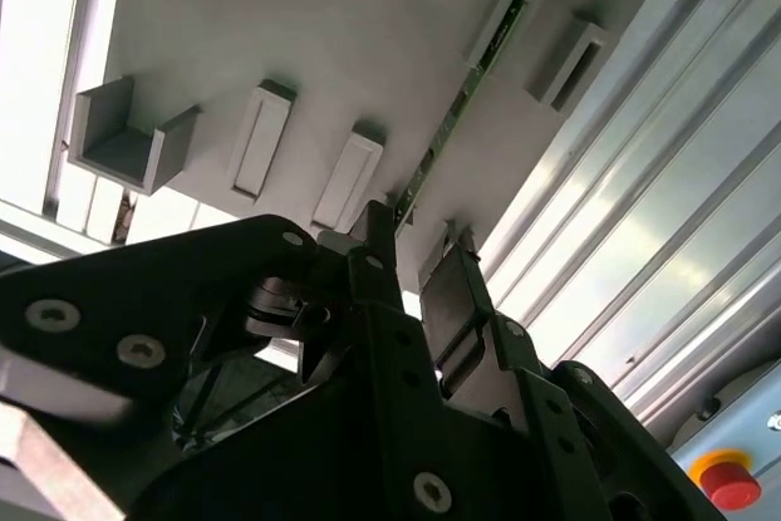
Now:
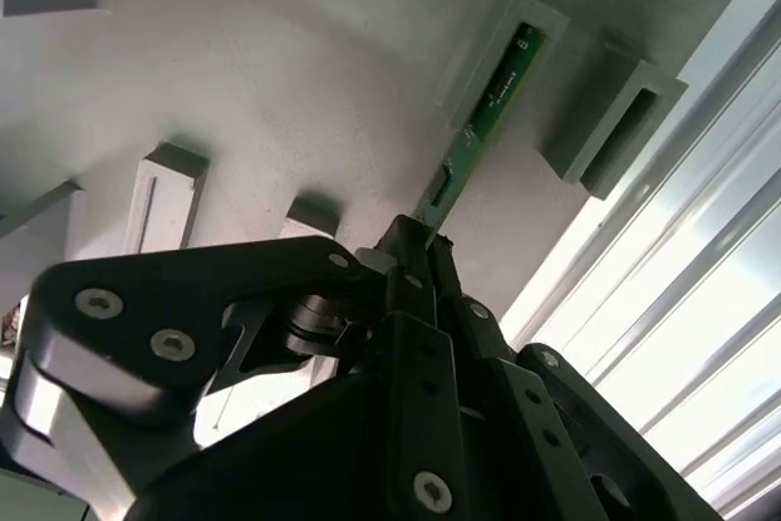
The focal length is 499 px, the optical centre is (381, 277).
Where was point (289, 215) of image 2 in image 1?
[352, 132]
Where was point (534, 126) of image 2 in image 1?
[523, 71]
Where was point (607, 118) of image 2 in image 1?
[568, 61]
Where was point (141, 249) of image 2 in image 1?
[243, 157]
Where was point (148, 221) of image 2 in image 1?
[253, 133]
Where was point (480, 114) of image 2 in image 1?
[485, 56]
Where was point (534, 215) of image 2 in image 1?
[523, 137]
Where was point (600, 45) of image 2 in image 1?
[568, 15]
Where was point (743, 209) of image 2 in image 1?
[672, 137]
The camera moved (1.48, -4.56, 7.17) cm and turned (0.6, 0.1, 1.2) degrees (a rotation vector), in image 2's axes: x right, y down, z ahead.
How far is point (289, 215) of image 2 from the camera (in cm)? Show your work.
Same point in image 1: (352, 132)
Lens distortion: small
Without the rotation = (352, 132) rotated by (-0.6, -0.1, -1.2) degrees = (348, 138)
Shift in y = 138 − 215 = -77 px
Pixels from centre = 138 − 277 = -139 px
Depth = (focal length × move down − pixels from centre × move ahead) / shift = (499 × (-4.56) − (-139) × 7.17) / (-77) = (-2275.44 − (-996.63)) / (-77) = -1278.81 / (-77) = 16.6 cm
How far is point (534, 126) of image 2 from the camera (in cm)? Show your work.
Same point in image 1: (523, 71)
Lens distortion: small
Without the rotation = (523, 71) rotated by (-0.6, -0.1, -1.2) degrees = (517, 74)
Shift in y = 74 − 126 = -52 px
Pixels from centre = 74 − 277 = -203 px
Depth = (focal length × move down − pixels from centre × move ahead) / shift = (499 × (-4.56) − (-203) × 7.17) / (-52) = (-2275.44 − (-1455.51)) / (-52) = -819.93 / (-52) = 15.8 cm
